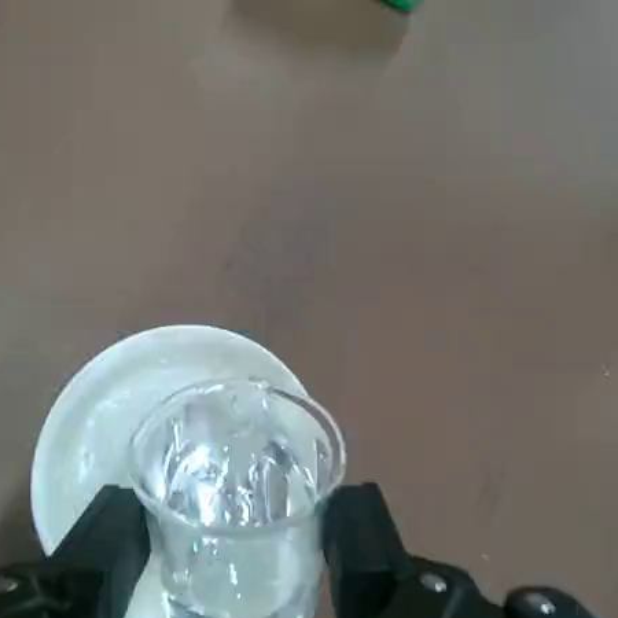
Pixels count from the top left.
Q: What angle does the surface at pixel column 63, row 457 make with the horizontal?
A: 71°
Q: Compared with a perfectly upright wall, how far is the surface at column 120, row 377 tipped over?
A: 20°
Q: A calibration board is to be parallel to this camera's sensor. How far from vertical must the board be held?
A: 61°
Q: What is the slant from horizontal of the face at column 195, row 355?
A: 60°
